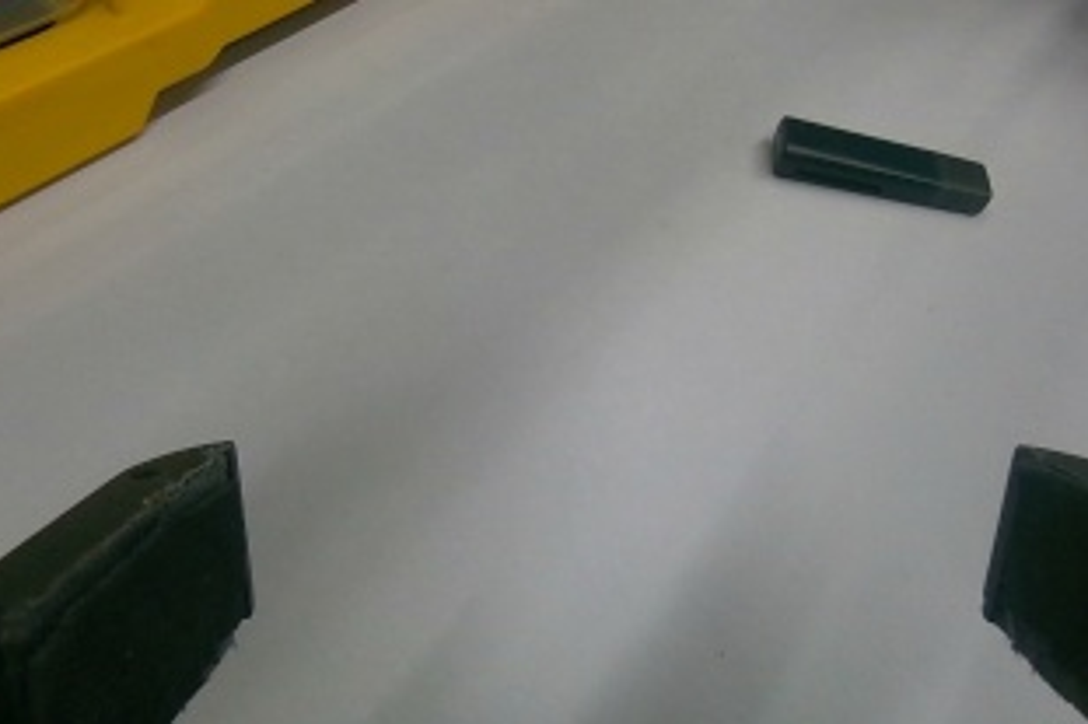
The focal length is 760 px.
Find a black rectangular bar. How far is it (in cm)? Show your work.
Position in the image: (823, 155)
Edges: (773, 144), (991, 195)
Size in the image = √((991 - 773)² + (195 - 144)²) = 224 px
Physical size ≈ 6.2 cm
Depth = focal length · physical size / size in the image = 760 · 6.2 / 224 = 21.0 cm
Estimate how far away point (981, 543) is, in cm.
15.5
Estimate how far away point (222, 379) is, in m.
0.16
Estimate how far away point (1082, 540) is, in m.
0.07
